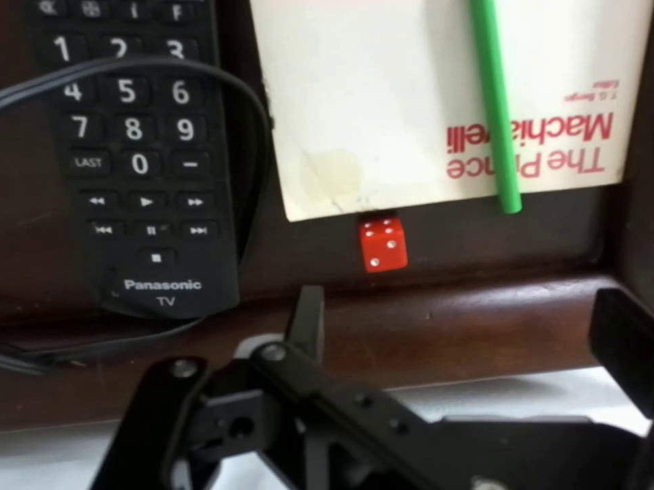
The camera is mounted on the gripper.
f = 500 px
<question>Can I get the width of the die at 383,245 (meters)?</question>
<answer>Looks like 0.017m.</answer>
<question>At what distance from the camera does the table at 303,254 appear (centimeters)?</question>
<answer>Around 19.6cm.</answer>
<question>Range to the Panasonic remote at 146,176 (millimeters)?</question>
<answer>Somewhere near 153mm.</answer>
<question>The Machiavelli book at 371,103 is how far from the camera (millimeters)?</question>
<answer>It's roughly 167mm from the lens.</answer>
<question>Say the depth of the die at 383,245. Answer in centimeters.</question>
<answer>Depth: 18.8cm.</answer>
